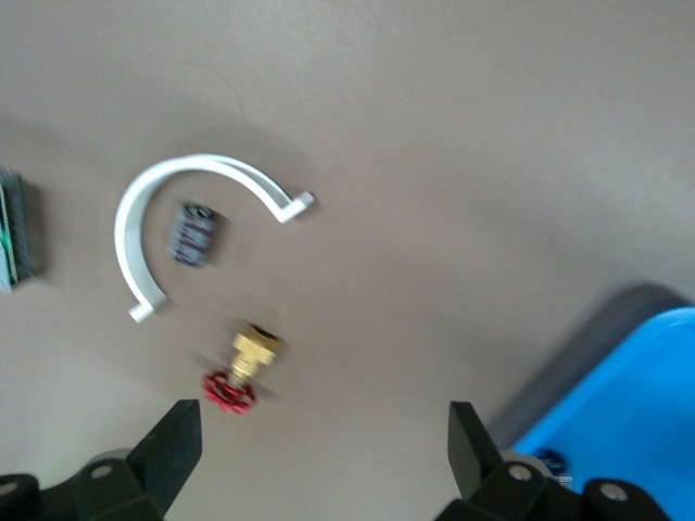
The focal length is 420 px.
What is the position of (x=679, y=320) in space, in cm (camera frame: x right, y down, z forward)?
(23.9, 4.1, 30.3)

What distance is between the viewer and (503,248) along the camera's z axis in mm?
335

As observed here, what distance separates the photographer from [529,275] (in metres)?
0.339

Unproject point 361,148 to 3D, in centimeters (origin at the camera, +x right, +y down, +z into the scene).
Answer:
(0.8, -8.9, 32.1)

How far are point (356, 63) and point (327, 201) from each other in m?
0.104

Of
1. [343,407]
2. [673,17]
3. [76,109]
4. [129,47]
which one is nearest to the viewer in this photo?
[673,17]

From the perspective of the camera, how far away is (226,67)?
1.025 ft

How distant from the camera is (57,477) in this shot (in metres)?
0.509

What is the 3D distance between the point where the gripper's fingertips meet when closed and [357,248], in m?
0.202

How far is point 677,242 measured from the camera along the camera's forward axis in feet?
1.034

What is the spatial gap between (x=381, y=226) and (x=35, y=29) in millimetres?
306

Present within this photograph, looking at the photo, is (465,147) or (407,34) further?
(465,147)

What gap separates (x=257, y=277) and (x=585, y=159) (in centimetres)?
27.7

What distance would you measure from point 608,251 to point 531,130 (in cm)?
11.3

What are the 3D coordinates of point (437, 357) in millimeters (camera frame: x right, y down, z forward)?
(77, 83, 379)

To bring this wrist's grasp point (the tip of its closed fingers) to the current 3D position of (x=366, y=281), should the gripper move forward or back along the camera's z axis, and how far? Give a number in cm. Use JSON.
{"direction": "forward", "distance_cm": 19.6}

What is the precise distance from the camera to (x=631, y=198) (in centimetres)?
30.8

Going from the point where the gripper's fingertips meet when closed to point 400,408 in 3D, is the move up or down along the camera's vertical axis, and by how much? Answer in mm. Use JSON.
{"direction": "down", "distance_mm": 76}

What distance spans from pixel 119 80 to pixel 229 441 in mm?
359

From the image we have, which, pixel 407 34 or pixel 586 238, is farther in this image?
pixel 586 238

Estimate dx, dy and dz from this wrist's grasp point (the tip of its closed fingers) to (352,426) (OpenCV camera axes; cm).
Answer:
(1.2, 9.9, 25.5)

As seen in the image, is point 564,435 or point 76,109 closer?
point 76,109

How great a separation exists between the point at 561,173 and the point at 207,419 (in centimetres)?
40.6

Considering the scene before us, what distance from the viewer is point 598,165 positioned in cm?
30.3

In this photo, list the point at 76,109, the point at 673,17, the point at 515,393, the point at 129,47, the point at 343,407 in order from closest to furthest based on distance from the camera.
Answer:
the point at 673,17 < the point at 129,47 < the point at 76,109 < the point at 515,393 < the point at 343,407

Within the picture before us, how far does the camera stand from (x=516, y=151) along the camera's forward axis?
0.307 m

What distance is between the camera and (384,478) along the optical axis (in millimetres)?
439
